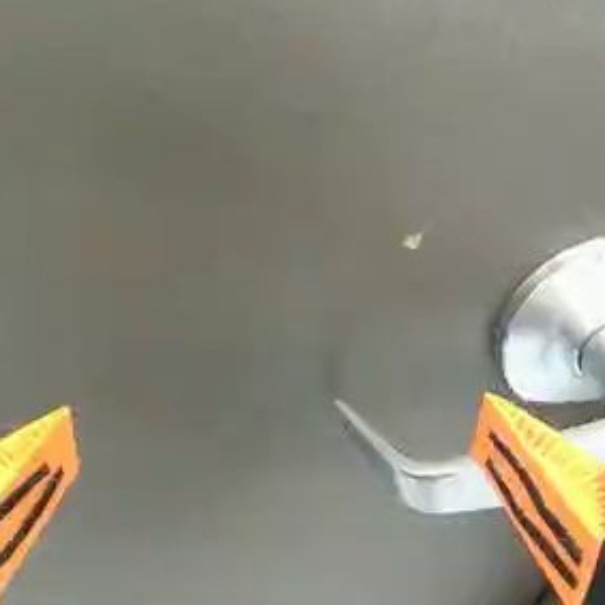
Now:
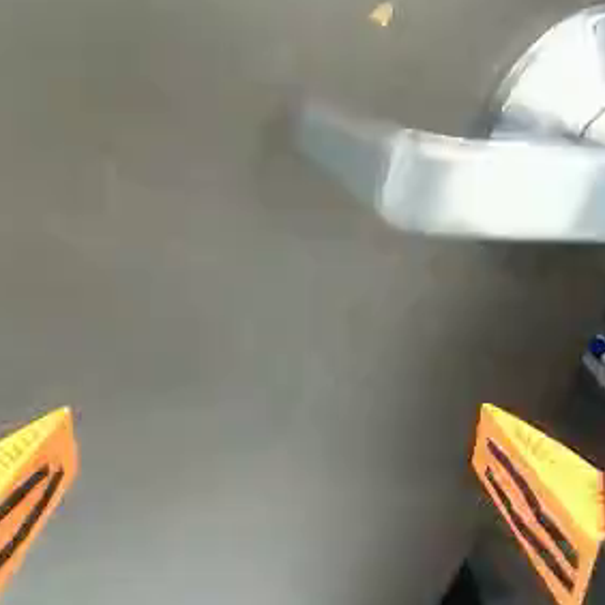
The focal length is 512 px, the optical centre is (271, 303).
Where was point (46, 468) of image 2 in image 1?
on the gripper
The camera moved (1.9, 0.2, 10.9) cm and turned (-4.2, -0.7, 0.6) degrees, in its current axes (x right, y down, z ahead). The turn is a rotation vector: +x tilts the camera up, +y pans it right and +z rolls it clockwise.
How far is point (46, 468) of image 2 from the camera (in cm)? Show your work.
In image 1: it moves with the camera, so can't triangulate
Estimated depth ~ 16.3 cm
